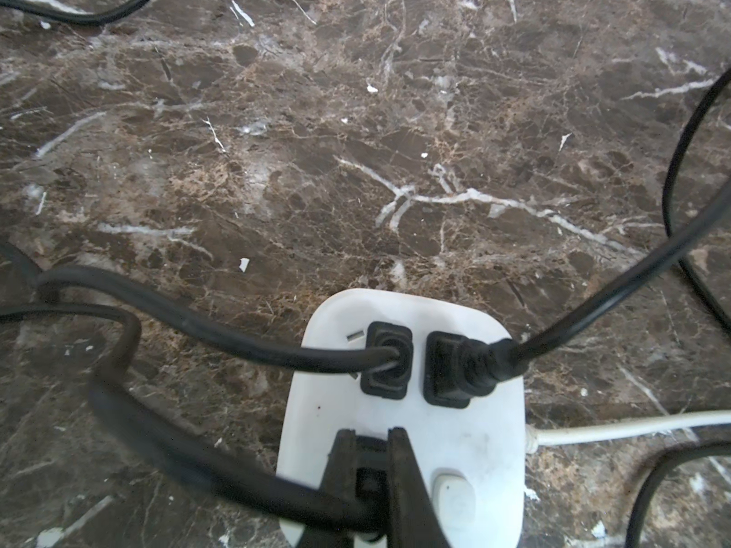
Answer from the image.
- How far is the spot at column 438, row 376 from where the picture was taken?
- The depth is 11.6 cm.
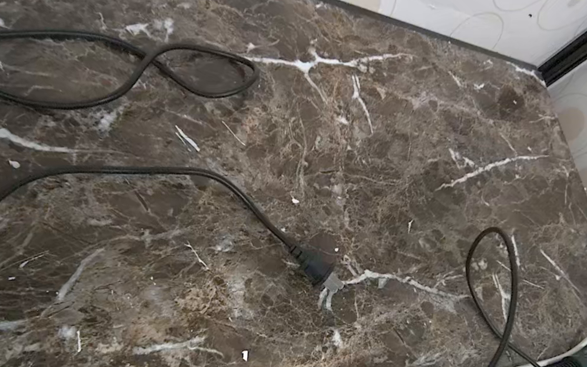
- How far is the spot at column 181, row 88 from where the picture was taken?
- The depth is 36.2 cm.
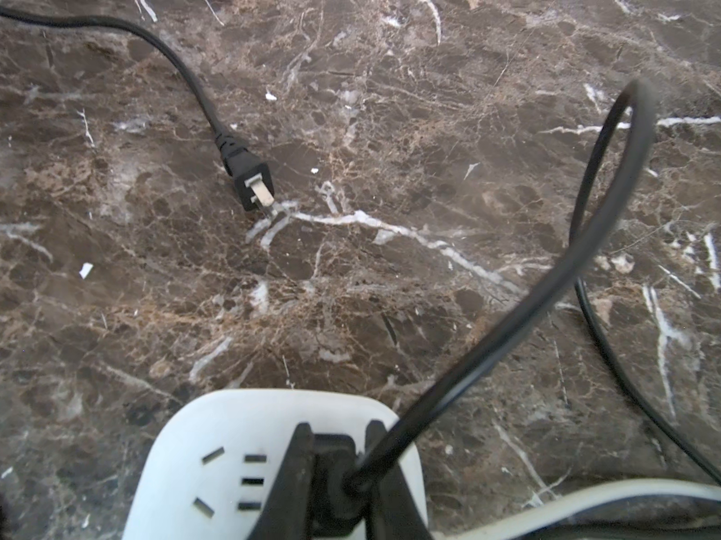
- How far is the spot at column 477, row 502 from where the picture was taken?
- The depth is 14.4 cm.
